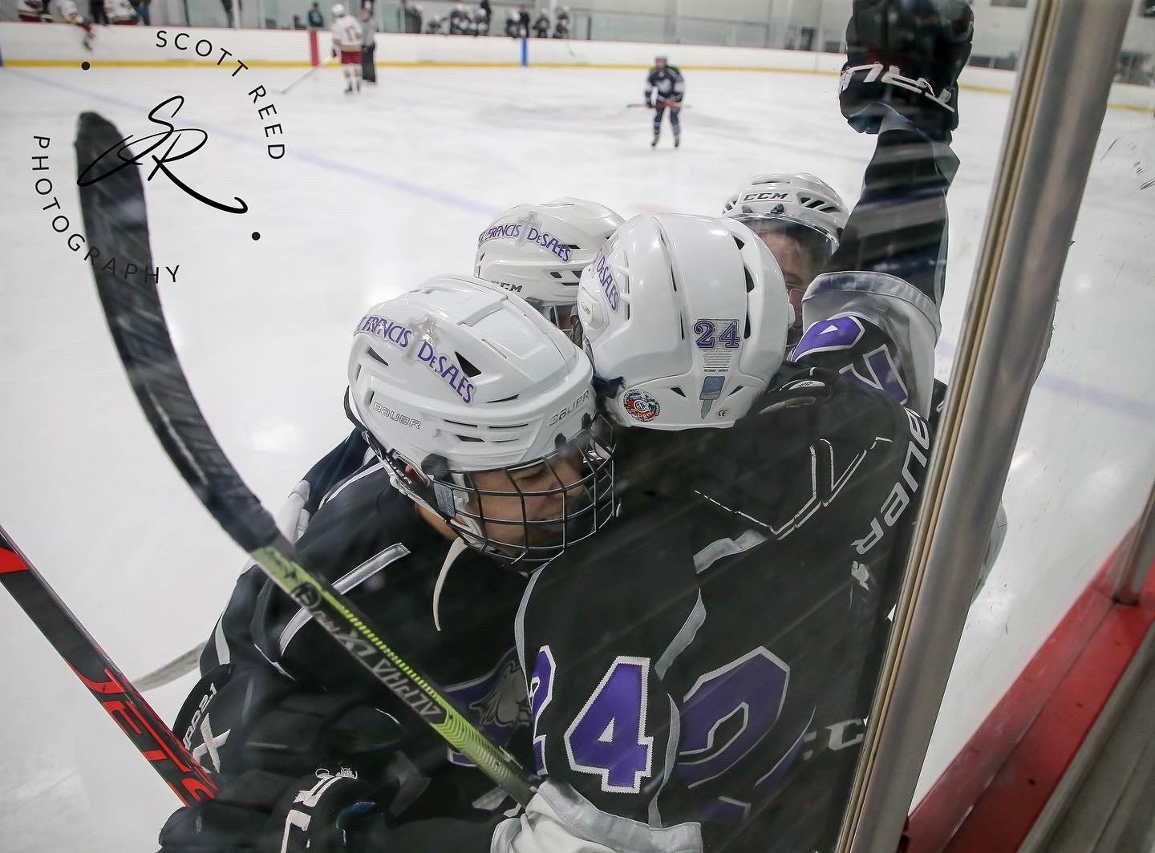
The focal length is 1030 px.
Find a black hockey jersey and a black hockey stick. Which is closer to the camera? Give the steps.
Black hockey jersey: at (394, 597), depth ≈ 103.6 cm
Black hockey stick: at (220, 474), depth ≈ 73.1 cm
Comparison: 73.1 < 103.6
Closer to the camera: black hockey stick
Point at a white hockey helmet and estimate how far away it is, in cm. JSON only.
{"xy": [484, 417], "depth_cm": 100.0}
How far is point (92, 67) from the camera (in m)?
0.722
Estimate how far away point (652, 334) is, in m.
1.189
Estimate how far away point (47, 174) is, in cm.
67.9
